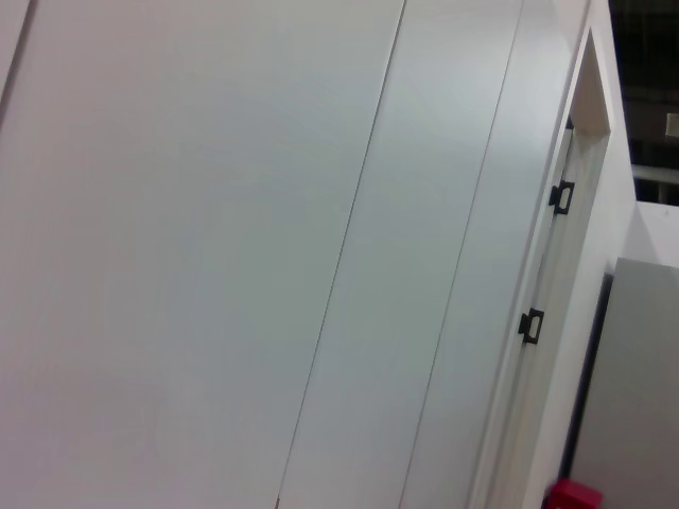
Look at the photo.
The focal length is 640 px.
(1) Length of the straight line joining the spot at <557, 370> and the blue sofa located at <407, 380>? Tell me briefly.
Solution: The camera can't see the blue sofa from here.
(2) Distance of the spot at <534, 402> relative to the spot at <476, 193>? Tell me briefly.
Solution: Measured in 3D, the distance from the spot at <476, 193> to the spot at <534, 402> is 150 cm.
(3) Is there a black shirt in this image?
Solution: Nope
